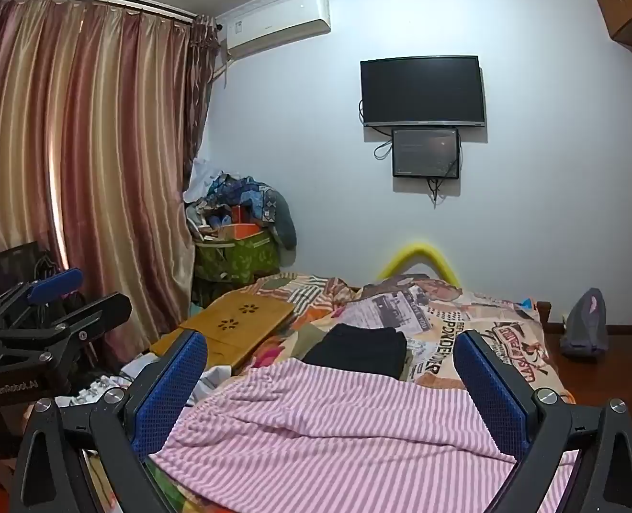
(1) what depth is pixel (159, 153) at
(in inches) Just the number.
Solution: 68.0
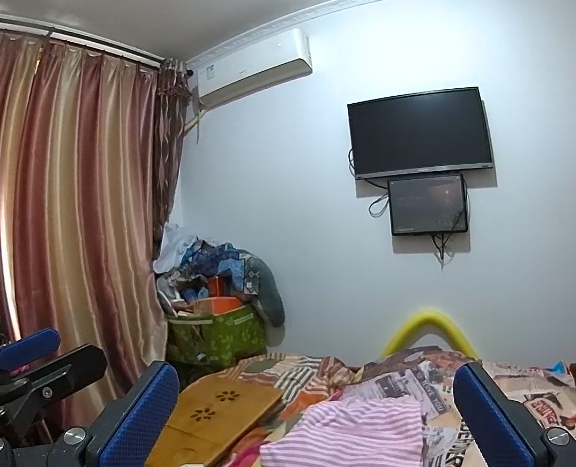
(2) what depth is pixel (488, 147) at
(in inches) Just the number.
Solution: 53.5
